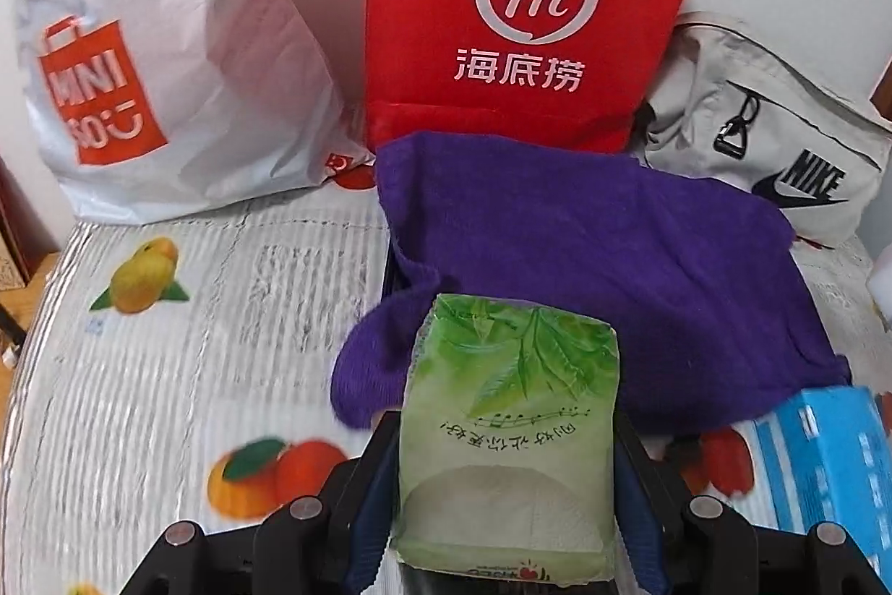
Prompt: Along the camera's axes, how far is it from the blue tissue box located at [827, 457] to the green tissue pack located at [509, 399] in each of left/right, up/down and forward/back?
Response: 19 centimetres to the left, 7 centimetres up and 10 centimetres back

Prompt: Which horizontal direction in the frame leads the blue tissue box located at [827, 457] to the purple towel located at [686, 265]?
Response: left

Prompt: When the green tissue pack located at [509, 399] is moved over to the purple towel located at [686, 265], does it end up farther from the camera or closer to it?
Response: farther

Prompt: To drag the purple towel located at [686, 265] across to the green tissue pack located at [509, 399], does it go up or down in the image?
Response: down

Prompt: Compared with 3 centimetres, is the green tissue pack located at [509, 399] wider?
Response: yes

